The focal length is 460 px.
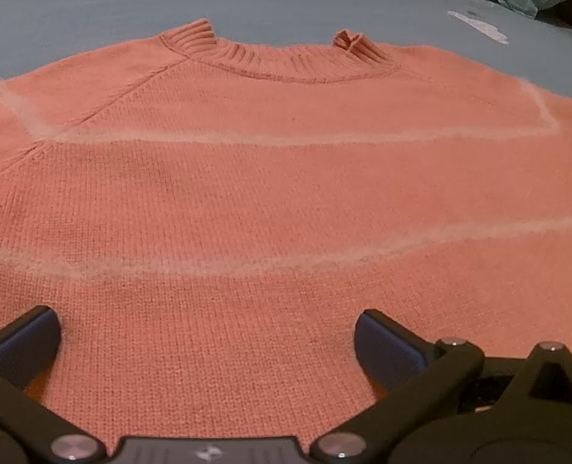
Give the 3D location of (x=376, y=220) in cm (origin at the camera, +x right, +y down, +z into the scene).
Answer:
(4.0, -0.5, 19.6)

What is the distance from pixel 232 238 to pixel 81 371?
0.078m

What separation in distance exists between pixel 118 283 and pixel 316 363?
0.072 m

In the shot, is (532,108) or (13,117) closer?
(13,117)

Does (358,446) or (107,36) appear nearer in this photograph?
(358,446)

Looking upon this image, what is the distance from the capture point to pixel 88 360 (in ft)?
0.406

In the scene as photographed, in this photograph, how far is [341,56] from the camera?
363 mm

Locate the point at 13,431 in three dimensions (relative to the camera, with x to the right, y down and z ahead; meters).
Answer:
(-0.041, 0.032, 0.057)

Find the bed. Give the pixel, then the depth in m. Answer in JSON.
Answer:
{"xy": [29, 2], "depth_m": 0.466}

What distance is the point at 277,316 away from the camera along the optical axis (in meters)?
0.150

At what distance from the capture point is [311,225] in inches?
7.43

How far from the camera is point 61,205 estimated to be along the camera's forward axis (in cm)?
17.1

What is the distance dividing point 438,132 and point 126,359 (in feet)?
0.747

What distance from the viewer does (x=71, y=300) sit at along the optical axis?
139mm

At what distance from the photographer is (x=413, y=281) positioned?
171 millimetres

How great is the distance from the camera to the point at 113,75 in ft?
0.899

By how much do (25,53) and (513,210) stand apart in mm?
385

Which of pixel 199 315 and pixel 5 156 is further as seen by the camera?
pixel 5 156
